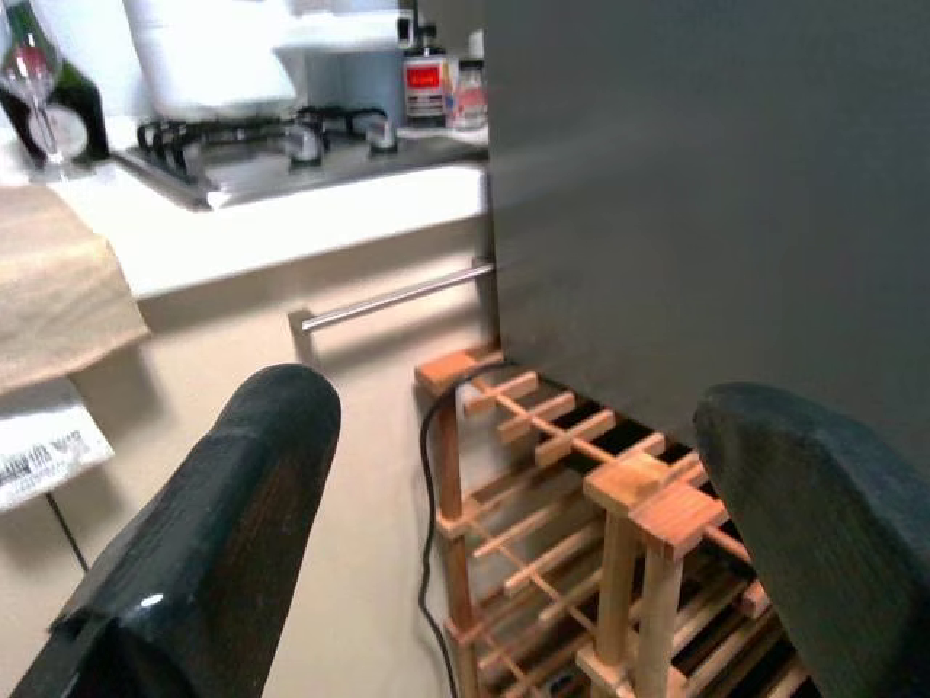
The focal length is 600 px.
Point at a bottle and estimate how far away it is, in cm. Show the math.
Location: (425, 58)
Edges: (404, 75), (448, 75)
Size in pixels = 448 - 404 = 44 px
Actual size ≈ 6.1 cm
Depth = focal length × actual size / size in pixels = 600 × 6.1 / 44 = 83.2 cm
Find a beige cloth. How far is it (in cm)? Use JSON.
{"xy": [69, 311], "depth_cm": 34.7}
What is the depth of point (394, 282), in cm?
50.5
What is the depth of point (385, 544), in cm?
61.5
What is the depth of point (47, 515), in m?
0.405
